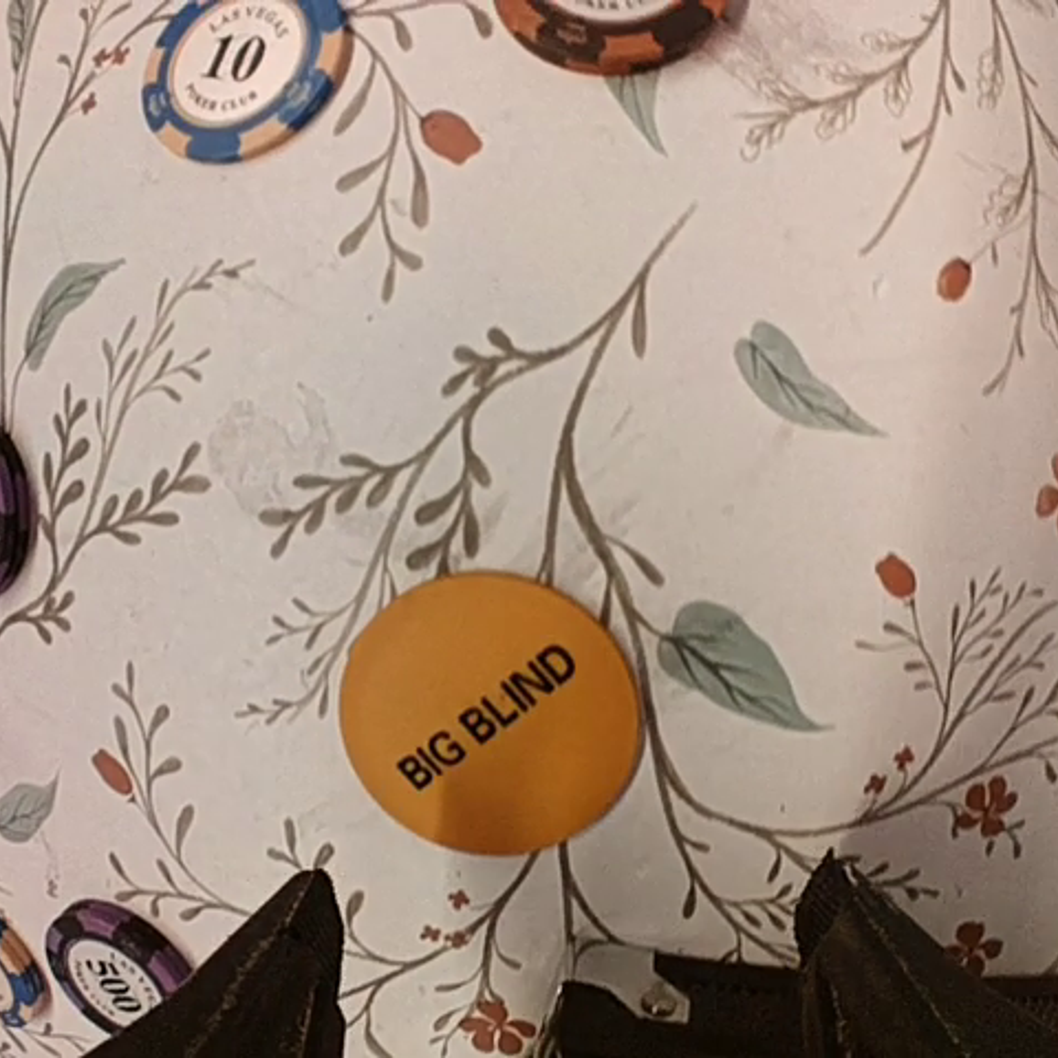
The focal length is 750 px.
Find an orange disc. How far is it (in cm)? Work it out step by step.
Location: (492, 704)
Edge pixels: (340, 714), (640, 714)
Apparent size = 640 - 340 = 300 px
Real size ≈ 4.8 cm
Distance = focal length * real size / apparent size = 750 * 4.8 / 300 = 12.0 cm
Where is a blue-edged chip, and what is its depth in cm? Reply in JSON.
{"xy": [241, 71], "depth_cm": 10.7}
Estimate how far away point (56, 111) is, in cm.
11.0
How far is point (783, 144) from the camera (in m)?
0.11
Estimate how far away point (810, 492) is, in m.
0.11
